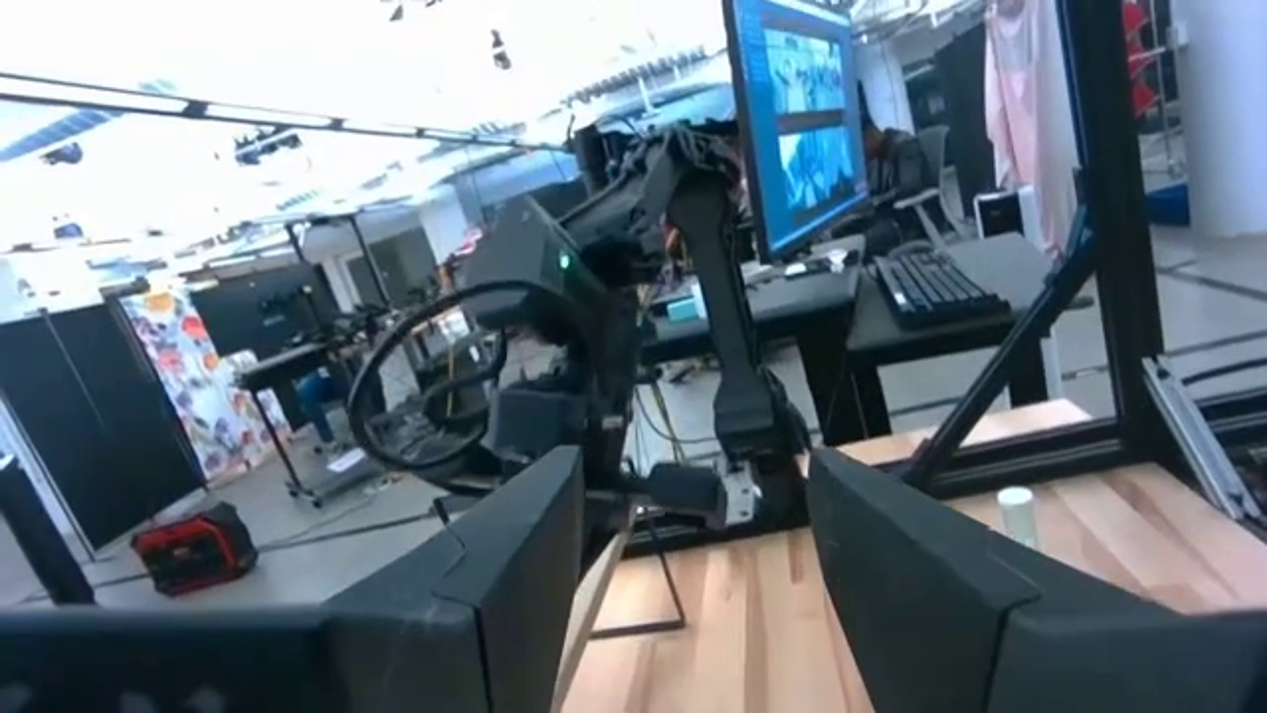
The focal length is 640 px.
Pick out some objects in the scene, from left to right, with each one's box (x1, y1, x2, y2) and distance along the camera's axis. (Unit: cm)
1. floral curtain: [121, 289, 289, 479], 467.6 cm
2. red and black bag: [131, 503, 257, 596], 317.8 cm
3. black desk: [238, 345, 378, 507], 386.5 cm
4. black computer monitor: [725, 0, 867, 261], 107.3 cm
5. black desk: [847, 236, 1051, 442], 111.9 cm
6. black keyboard: [875, 252, 1010, 329], 106.6 cm

